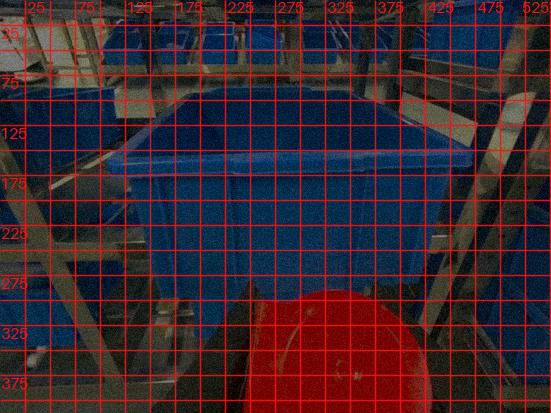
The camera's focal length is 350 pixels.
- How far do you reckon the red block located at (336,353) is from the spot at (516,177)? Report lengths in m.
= 0.592
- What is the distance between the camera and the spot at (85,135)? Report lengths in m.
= 0.901
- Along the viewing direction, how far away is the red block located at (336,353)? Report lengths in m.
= 0.062
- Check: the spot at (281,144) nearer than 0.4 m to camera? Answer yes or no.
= No
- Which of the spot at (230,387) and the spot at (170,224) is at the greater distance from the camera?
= spot at (170,224)
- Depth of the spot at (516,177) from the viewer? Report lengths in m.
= 0.531
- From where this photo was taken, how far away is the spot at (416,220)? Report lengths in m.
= 0.371
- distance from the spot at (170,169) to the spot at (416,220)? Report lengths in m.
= 0.255
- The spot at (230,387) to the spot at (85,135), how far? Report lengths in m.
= 1.008
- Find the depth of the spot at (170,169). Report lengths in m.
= 0.304
